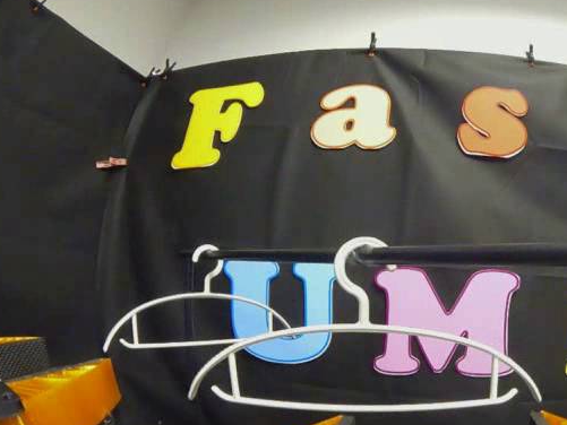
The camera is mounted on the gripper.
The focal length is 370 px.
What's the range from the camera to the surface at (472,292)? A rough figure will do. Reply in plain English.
The surface at (472,292) has a depth from the camera of 744mm.
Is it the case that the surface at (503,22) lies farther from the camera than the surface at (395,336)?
Yes.
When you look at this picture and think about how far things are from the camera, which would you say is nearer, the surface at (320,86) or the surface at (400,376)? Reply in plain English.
Comparing the surface at (320,86) and the surface at (400,376), the smaller distance from the camera belongs to the surface at (400,376).
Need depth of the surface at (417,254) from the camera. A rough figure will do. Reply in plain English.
The camera depth at the surface at (417,254) is 280mm.
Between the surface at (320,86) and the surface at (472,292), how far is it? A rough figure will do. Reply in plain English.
The surface at (472,292) and the surface at (320,86) are 812mm apart.
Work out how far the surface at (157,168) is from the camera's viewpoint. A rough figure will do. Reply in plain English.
The distance from the camera to the surface at (157,168) is 1155mm.
